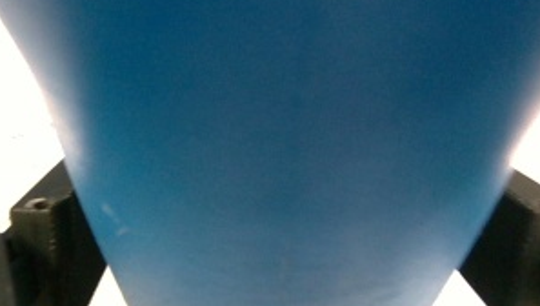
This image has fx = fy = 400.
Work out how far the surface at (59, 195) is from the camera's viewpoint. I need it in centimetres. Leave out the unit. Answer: 6.9
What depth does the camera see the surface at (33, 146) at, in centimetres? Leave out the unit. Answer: 19.7
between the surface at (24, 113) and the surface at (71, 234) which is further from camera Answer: surface at (24, 113)
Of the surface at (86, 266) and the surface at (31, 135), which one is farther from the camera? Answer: surface at (31, 135)
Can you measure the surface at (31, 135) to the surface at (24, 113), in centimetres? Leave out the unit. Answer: 2.0
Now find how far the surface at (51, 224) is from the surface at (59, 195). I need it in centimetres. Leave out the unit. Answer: 0.6
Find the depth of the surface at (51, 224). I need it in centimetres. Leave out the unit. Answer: 6.5
